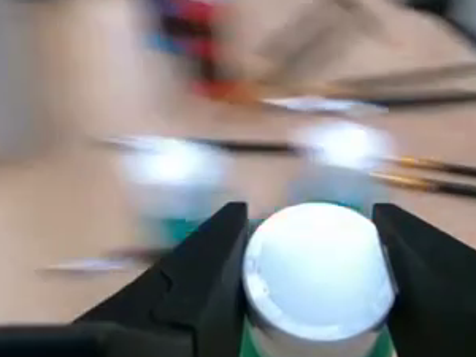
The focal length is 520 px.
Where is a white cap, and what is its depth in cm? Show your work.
Location: (319, 289)
Edges: (250, 302), (393, 282)
Size in pixels = √((393 - 250)² + (302 - 282)²) = 144 px
True size ≈ 2.4 cm
Distance from the camera = focal length × true size / size in pixels = 520 × 2.4 / 144 = 8.7 cm
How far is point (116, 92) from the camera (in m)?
0.388
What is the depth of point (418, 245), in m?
0.083
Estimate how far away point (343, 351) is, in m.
0.083
